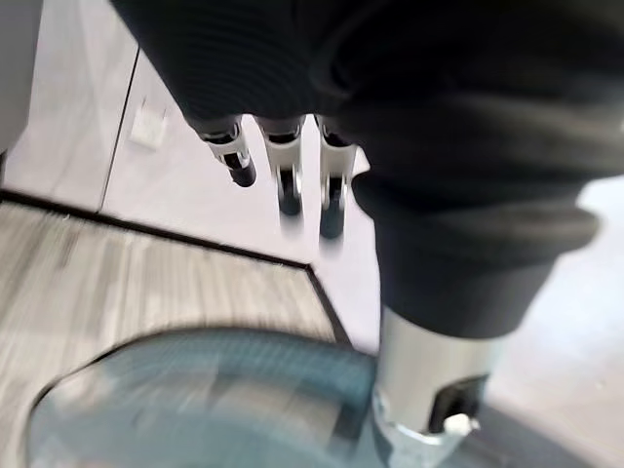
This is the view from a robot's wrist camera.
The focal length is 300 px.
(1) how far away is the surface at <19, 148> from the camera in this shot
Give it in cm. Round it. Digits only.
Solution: 78
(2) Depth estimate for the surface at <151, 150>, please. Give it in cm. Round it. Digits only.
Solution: 89
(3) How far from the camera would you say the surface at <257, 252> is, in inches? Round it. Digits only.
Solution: 46
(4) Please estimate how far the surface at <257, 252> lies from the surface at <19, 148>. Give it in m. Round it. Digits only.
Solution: 0.72
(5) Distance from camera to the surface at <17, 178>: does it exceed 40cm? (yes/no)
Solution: yes
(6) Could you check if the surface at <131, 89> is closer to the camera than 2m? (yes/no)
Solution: yes
